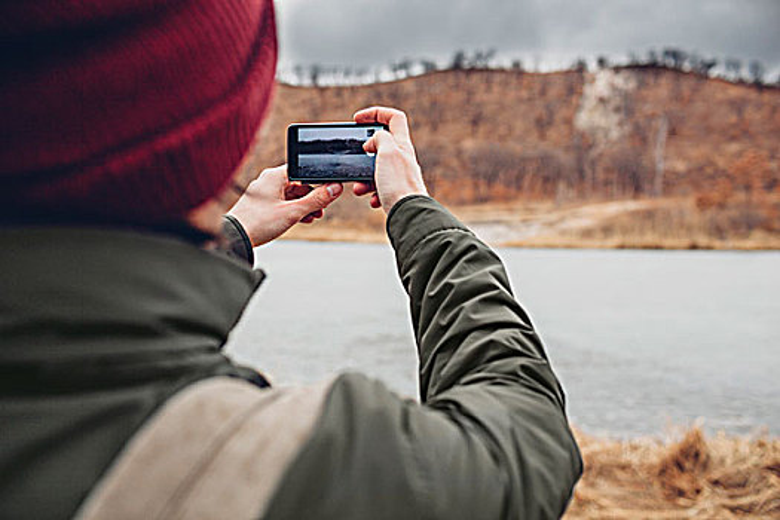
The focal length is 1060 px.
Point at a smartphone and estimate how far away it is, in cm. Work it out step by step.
Position in the image: (330, 152)
Endpoints: (287, 153), (372, 153)
Size in pixels = 372 − 287 = 85 px
Physical size ≈ 12.3 cm
Distance from the camera = focal length × physical size ÷ size in pixels = 1060 × 12.3 ÷ 85 = 153.4 cm
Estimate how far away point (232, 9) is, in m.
0.991
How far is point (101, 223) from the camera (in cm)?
96.3
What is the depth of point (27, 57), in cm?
92.7
